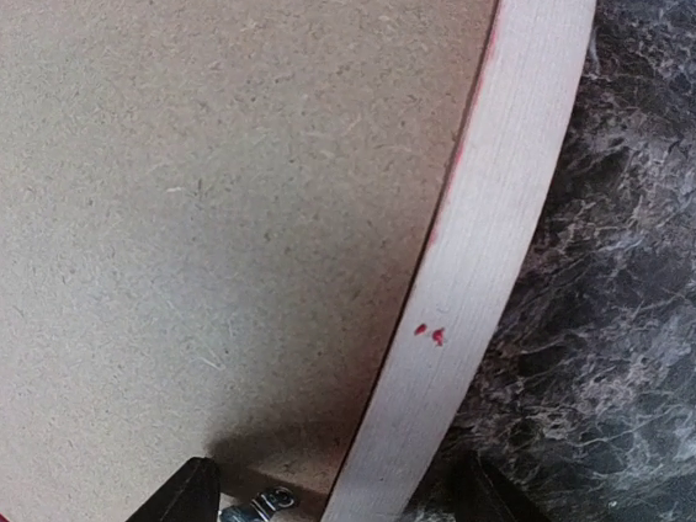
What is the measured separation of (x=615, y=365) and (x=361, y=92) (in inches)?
3.21

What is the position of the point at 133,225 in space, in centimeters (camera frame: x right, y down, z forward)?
(-5.2, -0.9, 9.3)

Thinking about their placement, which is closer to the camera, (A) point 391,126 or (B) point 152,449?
(A) point 391,126

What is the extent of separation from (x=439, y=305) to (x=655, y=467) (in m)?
0.08

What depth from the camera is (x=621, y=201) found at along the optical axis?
7.5 cm

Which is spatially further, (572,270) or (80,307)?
(80,307)

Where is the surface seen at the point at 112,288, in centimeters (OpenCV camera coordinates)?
(-6.1, 0.7, 9.7)

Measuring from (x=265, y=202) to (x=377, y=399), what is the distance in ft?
0.15

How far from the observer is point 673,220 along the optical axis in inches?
2.89

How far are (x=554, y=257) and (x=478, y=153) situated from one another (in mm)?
28

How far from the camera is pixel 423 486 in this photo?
0.10 meters

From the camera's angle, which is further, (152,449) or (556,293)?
(152,449)

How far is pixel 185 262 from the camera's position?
9.2 centimetres

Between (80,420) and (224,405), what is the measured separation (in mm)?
58

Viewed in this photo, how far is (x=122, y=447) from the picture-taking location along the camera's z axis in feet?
0.35

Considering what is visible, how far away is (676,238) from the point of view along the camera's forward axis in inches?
2.91

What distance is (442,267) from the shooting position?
7.7 cm

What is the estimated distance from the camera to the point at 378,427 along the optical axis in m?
0.09

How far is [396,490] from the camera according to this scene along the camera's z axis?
8.7 cm

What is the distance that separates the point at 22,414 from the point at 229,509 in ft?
0.29

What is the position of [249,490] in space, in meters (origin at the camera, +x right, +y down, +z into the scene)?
(-0.026, 0.062, 0.101)
